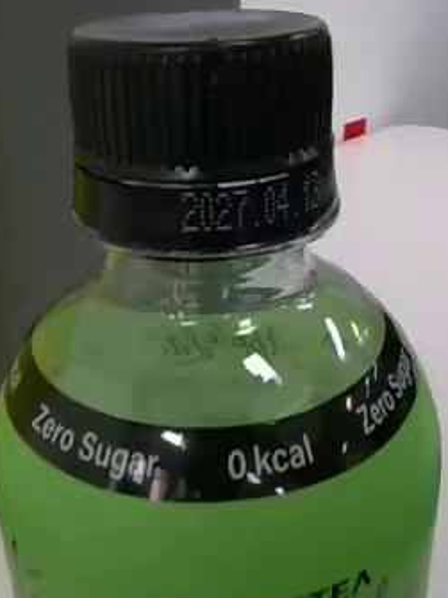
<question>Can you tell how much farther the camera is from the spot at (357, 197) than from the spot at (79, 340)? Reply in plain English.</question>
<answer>That's about 52.0 cm.</answer>
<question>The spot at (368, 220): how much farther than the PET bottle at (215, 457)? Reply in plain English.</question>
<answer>The spot at (368, 220) sits 48.5 cm further back.</answer>
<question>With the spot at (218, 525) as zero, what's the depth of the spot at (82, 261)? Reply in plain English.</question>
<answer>By about 23.6 cm.</answer>
